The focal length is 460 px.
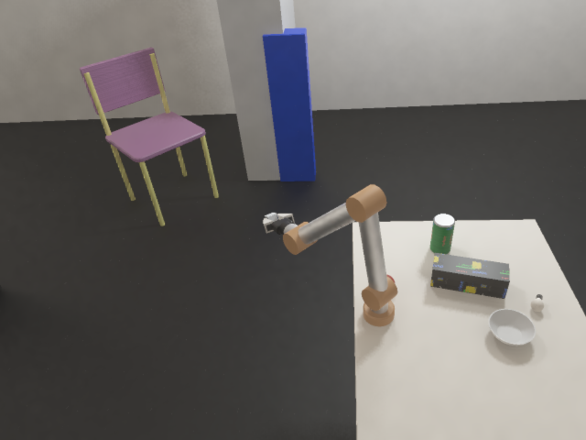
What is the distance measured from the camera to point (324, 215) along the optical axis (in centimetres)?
117.9

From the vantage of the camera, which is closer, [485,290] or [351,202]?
[351,202]

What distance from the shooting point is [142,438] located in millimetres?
1734

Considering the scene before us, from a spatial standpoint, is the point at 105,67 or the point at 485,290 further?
the point at 105,67

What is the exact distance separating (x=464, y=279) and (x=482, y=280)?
0.049 meters

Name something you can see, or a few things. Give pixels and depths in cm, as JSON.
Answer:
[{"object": "bowl", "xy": [512, 326], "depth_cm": 120.2}, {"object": "can", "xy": [442, 234], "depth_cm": 139.1}, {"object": "box", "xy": [471, 275], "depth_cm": 127.2}]

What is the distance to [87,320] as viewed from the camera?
2.222 meters

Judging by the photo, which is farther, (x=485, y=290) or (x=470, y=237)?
(x=470, y=237)

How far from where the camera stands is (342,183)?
2940mm

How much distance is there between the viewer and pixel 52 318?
88.71 inches

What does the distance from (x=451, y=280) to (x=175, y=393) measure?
120.0cm

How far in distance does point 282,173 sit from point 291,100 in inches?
19.97

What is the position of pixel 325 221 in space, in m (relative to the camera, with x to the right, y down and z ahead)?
(0.084, 0.003, 1.170)

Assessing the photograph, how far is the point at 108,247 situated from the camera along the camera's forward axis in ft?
8.647

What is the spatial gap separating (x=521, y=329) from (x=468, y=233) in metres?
0.413

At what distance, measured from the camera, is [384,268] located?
1.168 metres

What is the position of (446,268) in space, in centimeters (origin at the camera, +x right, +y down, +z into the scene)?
(44.4, 13.9, 130.3)

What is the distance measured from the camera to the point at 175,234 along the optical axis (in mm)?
2680
